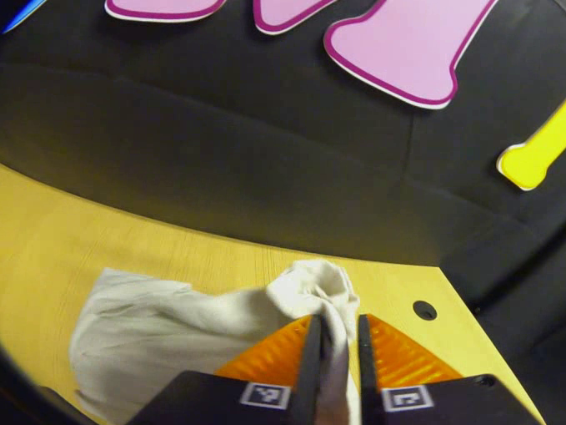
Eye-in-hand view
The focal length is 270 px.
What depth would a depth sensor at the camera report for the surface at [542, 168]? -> 10.7 in.
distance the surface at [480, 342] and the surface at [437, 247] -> 10.2 in.
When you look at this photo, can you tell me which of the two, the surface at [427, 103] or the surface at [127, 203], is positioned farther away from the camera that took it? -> The surface at [127, 203].
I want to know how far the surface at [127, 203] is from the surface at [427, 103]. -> 15.7 in.
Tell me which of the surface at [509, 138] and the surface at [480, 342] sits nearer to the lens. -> The surface at [509, 138].
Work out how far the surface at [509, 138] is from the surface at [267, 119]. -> 11.8 in.
